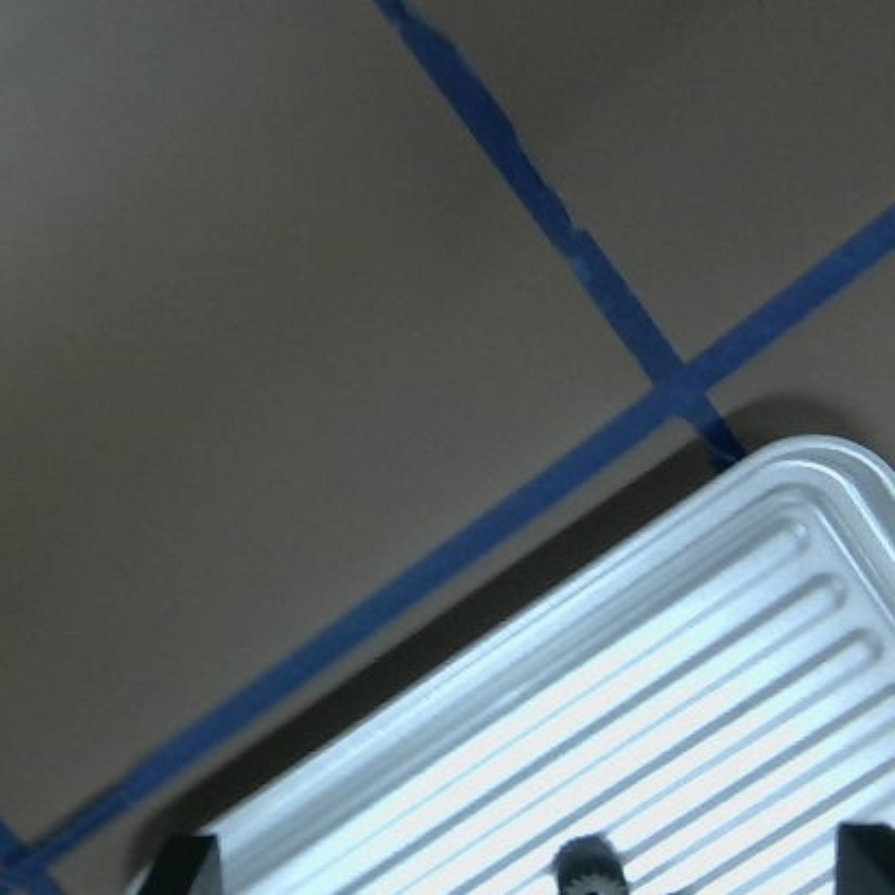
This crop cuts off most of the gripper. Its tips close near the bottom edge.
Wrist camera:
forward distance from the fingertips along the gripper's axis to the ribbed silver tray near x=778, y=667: 13 cm
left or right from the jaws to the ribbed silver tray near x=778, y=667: Right
